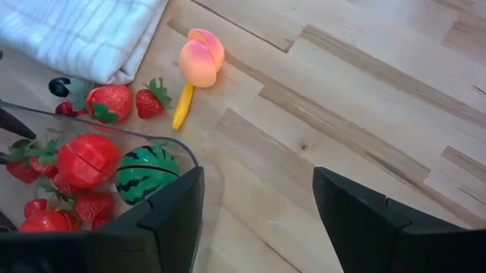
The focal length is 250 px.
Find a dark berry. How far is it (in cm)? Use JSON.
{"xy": [58, 89], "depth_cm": 30.9}
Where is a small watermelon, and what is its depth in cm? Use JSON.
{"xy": [147, 171], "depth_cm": 22.4}
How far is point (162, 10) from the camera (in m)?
0.32
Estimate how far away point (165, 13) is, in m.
0.32
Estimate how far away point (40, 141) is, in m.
0.32
